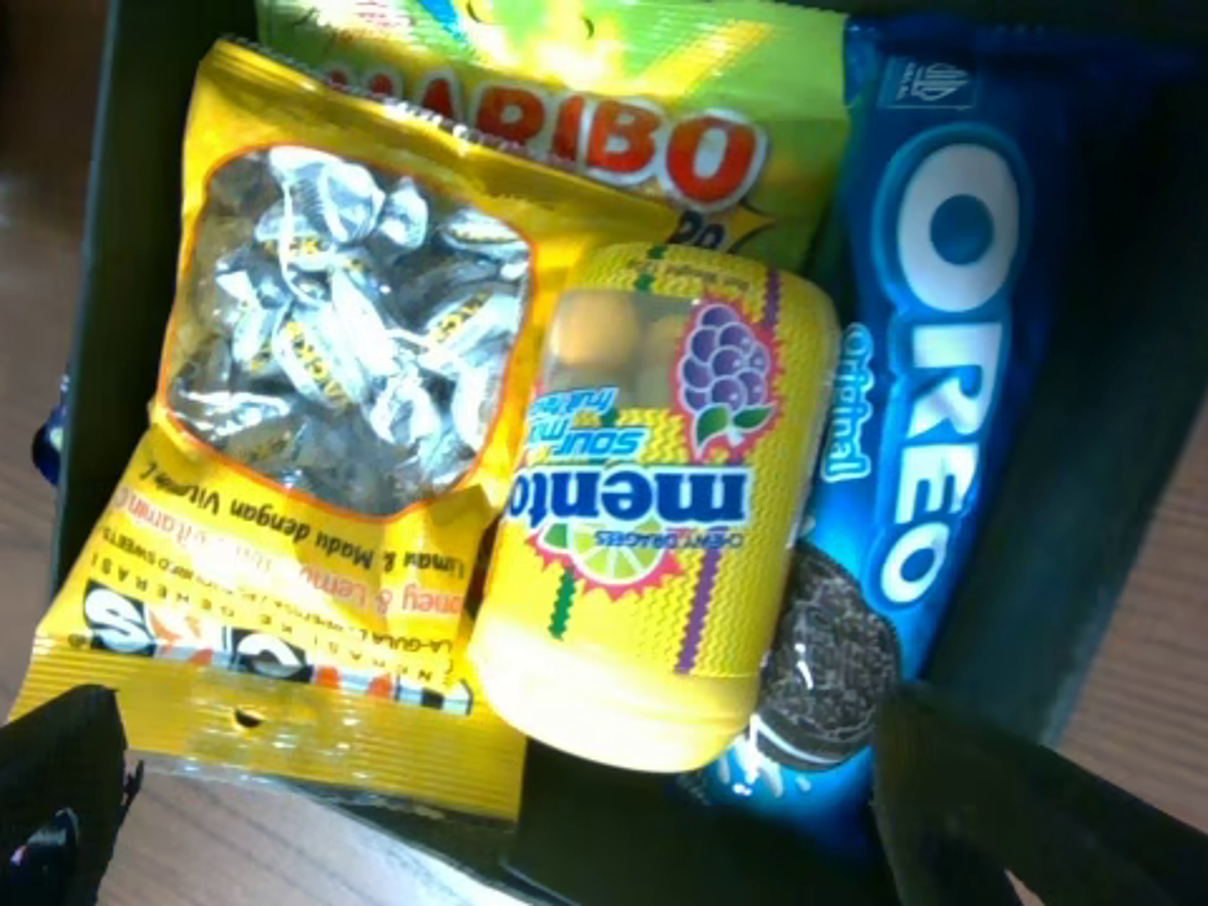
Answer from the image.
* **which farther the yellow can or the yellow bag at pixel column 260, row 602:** the yellow bag
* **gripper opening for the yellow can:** 2.0 inches
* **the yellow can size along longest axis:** 3.6 inches
